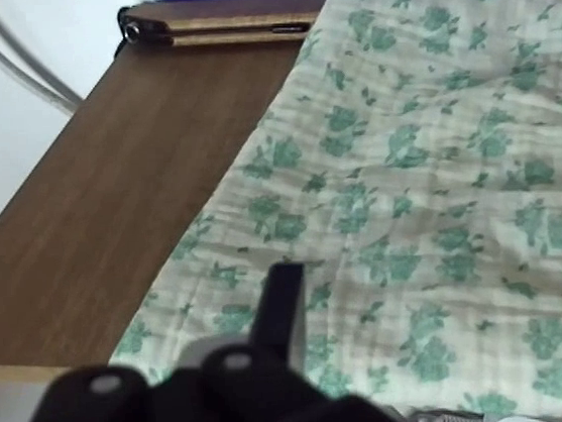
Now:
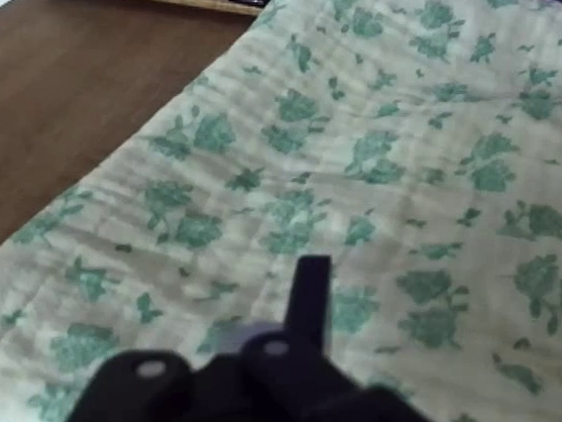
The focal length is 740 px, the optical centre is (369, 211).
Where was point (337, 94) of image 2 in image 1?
[370, 101]
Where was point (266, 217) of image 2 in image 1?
[335, 208]
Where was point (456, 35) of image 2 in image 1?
[455, 31]
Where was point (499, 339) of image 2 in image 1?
[506, 267]
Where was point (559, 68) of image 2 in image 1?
[542, 39]
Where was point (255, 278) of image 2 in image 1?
[335, 253]
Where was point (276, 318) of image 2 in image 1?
[354, 278]
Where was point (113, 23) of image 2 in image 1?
[190, 71]
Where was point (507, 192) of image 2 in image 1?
[506, 155]
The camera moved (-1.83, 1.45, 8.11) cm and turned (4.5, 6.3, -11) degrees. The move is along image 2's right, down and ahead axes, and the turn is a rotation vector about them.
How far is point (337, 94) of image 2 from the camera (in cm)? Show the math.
Match in image 1: (370, 101)
Lens distortion: small
With the camera's turn undone = (370, 101) rotated by (-4.5, -6.3, 11) degrees = (305, 154)
Disparity in y = 154 − 94 = 60 px
Pixels from centre = 154 − 211 = -57 px
Depth = (focal length × move down − pixels from centre × move ahead) / disparity = (740 × 1.45 − (-57) × 8.11) / 60 = (1073 − (-462.27)) / 60 = 1535.27 / 60 = 25.6 cm
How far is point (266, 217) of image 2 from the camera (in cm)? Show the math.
Match in image 1: (335, 208)
Lens distortion: small
With the camera's turn undone = (335, 208) rotated by (-4.5, -6.3, 11) degrees = (249, 252)
Disparity in y = 252 − 217 = 35 px
Pixels from centre = 252 − 211 = 41 px
Depth = (focal length × move down − pixels from centre × move ahead) / disparity = (740 × 1.45 − 41 × 8.11) / 35 = (1073 − 332.51) / 35 = 740.49 / 35 = 21.2 cm
